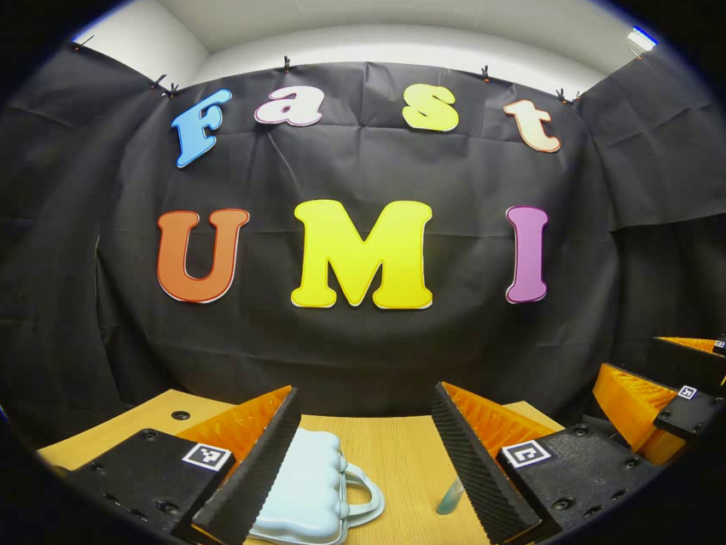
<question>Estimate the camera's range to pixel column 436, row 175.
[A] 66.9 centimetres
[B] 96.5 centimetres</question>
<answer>[A] 66.9 centimetres</answer>
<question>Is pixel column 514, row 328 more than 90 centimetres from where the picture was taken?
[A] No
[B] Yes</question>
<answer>[A] No</answer>
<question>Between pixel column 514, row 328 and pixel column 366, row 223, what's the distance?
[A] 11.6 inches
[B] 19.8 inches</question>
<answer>[B] 19.8 inches</answer>
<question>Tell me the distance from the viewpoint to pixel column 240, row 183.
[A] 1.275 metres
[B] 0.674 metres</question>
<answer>[B] 0.674 metres</answer>
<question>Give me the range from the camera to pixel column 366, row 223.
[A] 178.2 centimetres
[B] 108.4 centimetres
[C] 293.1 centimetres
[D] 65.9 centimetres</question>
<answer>[D] 65.9 centimetres</answer>
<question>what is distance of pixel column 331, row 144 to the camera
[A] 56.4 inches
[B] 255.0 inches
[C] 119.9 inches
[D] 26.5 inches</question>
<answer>[D] 26.5 inches</answer>
